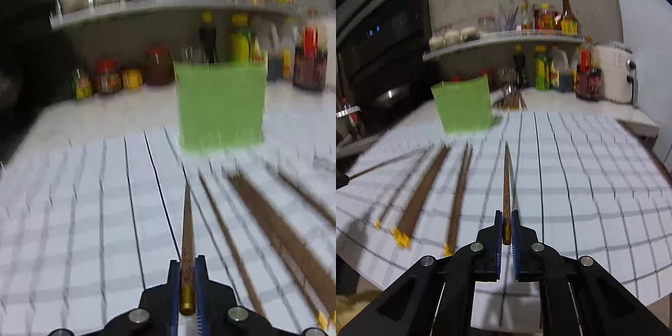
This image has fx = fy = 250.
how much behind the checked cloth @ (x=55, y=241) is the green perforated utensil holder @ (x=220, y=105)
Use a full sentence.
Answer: The green perforated utensil holder @ (x=220, y=105) sits deeper in the scene than the checked cloth @ (x=55, y=241), by 0.098 metres.
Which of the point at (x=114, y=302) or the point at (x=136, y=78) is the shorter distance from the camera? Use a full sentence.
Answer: Of the point at (x=114, y=302) and the point at (x=136, y=78), nearest the camera position is the point at (x=114, y=302).
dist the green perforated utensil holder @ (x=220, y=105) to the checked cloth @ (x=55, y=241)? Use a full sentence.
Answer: The estimated distance from the checked cloth @ (x=55, y=241) to the green perforated utensil holder @ (x=220, y=105) is 0.299 metres.
